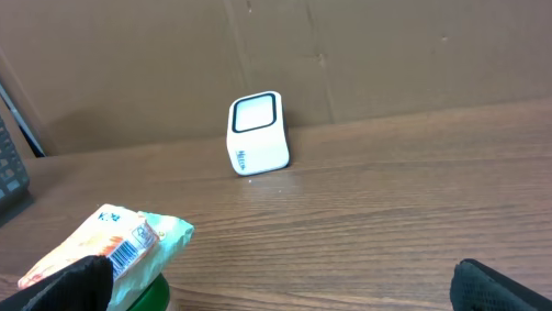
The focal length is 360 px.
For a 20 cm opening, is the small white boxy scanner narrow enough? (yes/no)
Yes.
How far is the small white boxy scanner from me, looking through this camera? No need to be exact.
53 cm.
